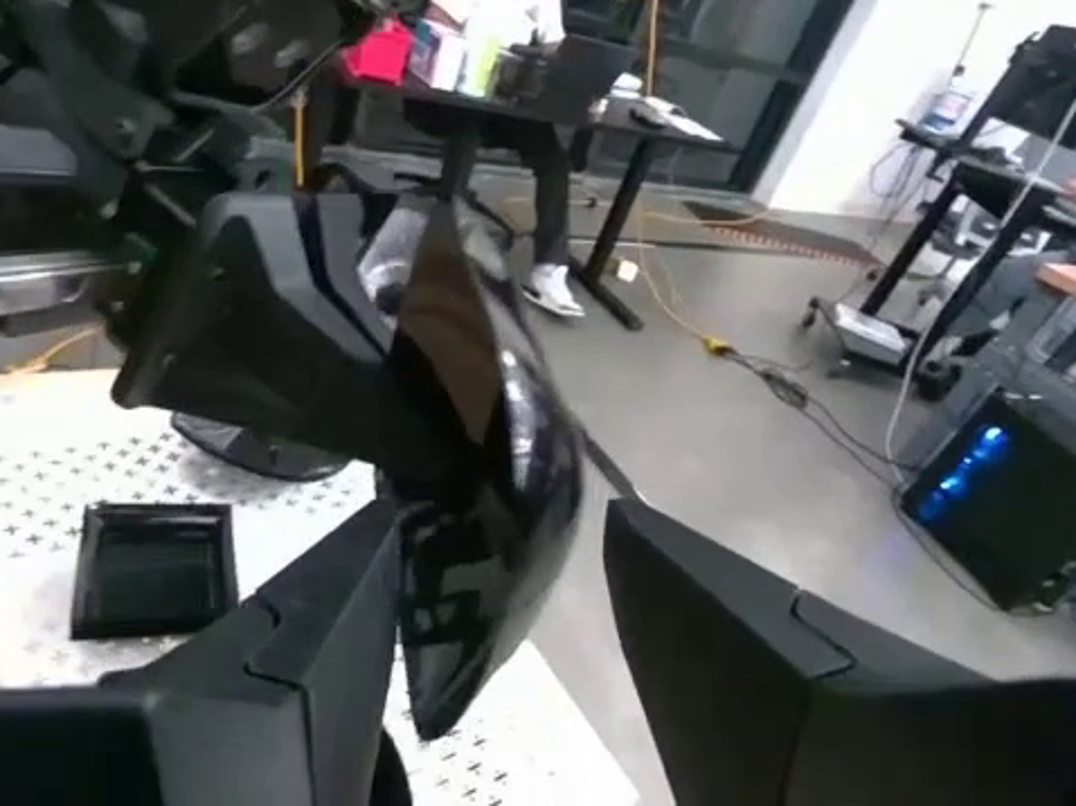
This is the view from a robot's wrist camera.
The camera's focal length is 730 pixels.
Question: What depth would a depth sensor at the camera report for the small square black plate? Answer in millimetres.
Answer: 295 mm

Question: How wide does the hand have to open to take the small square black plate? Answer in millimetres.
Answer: 61 mm

